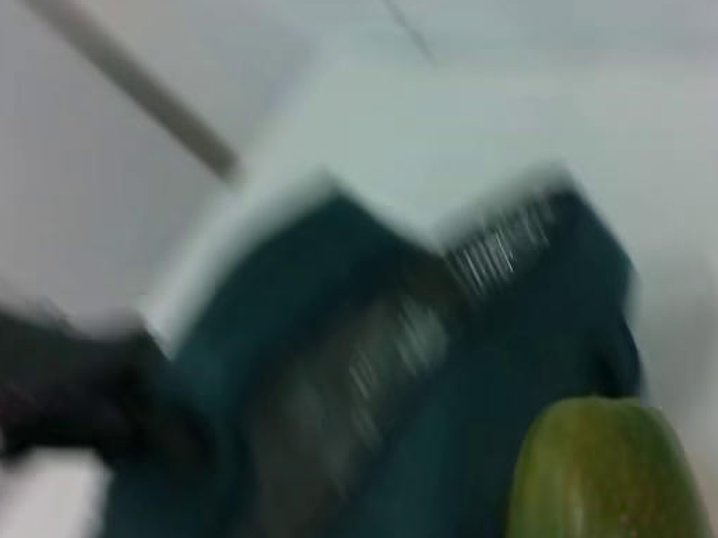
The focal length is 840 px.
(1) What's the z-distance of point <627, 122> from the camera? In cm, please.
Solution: 55.8
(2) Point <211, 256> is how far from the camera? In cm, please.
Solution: 81.8
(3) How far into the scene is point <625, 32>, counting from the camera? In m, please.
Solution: 0.544
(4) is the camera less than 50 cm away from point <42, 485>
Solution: No
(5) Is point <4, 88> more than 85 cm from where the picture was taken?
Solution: Yes
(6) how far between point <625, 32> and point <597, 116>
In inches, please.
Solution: 2.4
